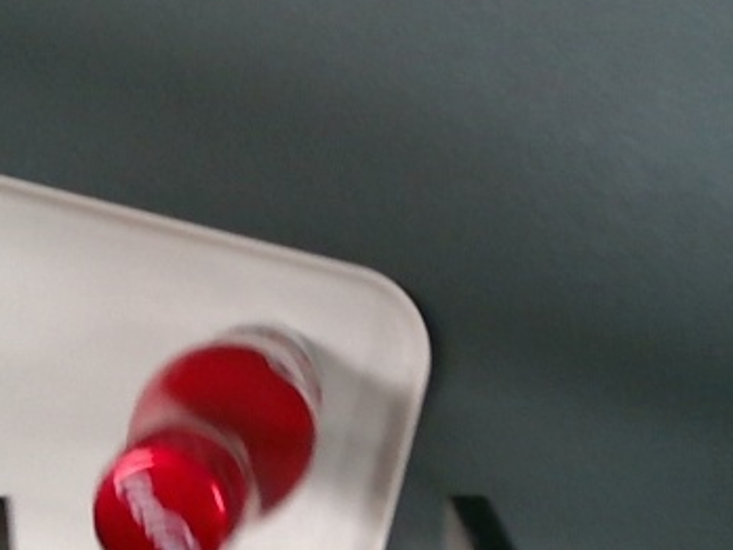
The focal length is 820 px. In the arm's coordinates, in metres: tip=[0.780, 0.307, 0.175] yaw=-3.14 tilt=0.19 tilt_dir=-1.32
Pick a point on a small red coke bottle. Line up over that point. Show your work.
Small red coke bottle: at (222, 439)
Spot straight below the gripper: (223, 509)
Offset right in the image ≈ -0.002 m
Offset up in the image ≈ 0.011 m
Image right, in the arm's axes = (cos(yaw), sin(yaw)) = (cos(-3.14), sin(-3.14)) = (-1.000, -0.002)
Image up, in the arm's axes = (-sin(yaw), cos(yaw)) = (0.002, -1.000)
Move = offset right · image right + offset up · image up = -0.002 · (-1.000, -0.002) + 0.011 · (0.002, -1.000) = (0.002, -0.011) m
Goal = tip + move = (0.780, 0.307) + (0.002, -0.011) = (0.782, 0.296) m
Distance to move = √(0.002² + (-0.011)²) = 0.011 m
Lined up already (within 0.02 m)? 0.011 < 0.02, so yes
